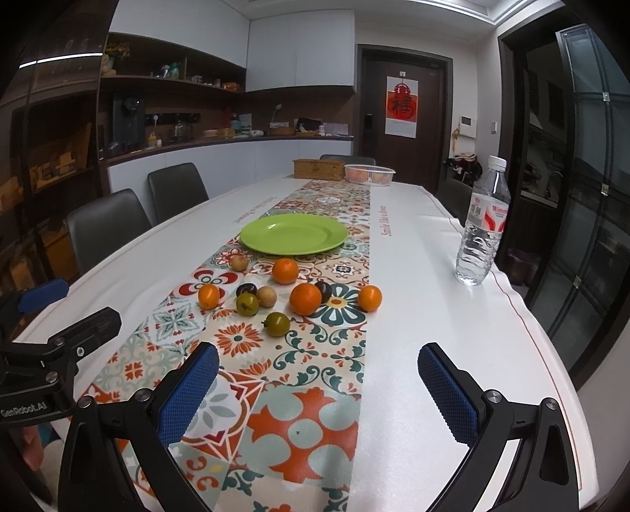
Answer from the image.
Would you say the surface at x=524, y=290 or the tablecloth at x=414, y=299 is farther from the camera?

the surface at x=524, y=290

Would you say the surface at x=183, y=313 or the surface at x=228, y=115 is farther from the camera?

the surface at x=228, y=115

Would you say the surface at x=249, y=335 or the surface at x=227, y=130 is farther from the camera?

the surface at x=227, y=130

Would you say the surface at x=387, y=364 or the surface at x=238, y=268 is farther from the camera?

the surface at x=238, y=268

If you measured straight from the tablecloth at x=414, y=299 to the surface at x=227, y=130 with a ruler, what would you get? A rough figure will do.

2.40 meters

